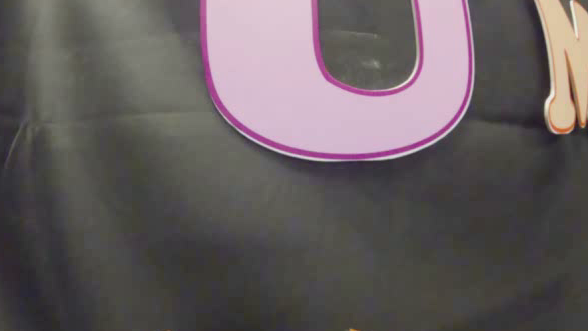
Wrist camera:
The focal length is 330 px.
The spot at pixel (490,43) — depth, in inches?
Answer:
The depth is 11.5 inches.
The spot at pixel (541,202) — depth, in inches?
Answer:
The depth is 13.8 inches.
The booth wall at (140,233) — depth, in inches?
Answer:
The depth is 10.7 inches.
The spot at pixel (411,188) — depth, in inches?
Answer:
The depth is 12.3 inches.
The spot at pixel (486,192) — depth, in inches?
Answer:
The depth is 12.9 inches.
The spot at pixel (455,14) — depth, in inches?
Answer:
The depth is 10.8 inches.
